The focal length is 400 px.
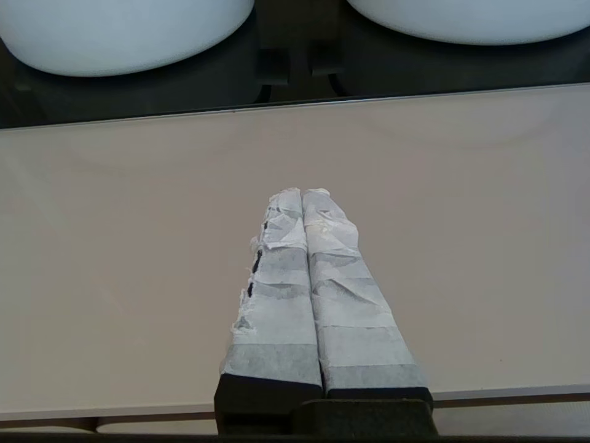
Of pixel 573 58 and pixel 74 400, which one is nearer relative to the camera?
pixel 74 400

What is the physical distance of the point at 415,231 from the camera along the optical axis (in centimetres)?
29.0

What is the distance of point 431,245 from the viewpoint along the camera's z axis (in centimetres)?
28.2

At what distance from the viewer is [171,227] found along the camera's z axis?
29.5 centimetres

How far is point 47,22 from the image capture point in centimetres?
37.9

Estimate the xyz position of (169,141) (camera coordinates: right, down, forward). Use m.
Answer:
(-0.115, -0.073, 0.361)

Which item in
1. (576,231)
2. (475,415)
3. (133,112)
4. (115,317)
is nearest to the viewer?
(475,415)

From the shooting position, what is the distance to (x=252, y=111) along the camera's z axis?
388mm

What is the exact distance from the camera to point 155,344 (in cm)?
23.6

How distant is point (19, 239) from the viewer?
0.29m

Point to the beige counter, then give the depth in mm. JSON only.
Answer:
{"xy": [58, 246], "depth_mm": 287}

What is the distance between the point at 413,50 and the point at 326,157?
199mm

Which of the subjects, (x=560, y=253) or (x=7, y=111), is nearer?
(x=560, y=253)

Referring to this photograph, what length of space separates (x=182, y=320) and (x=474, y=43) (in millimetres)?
407

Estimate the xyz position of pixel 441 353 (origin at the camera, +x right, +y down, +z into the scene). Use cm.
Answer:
(8.3, 7.5, 23.2)

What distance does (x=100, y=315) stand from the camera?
24.9cm

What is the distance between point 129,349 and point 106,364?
0.049 ft

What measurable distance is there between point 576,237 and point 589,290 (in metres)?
0.04
